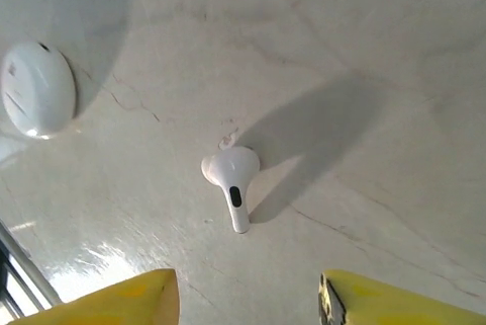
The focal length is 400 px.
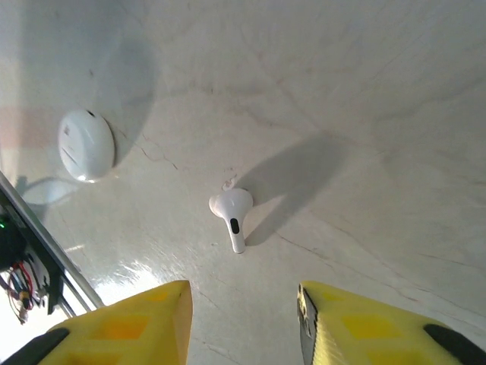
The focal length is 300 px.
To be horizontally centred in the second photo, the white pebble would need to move right.
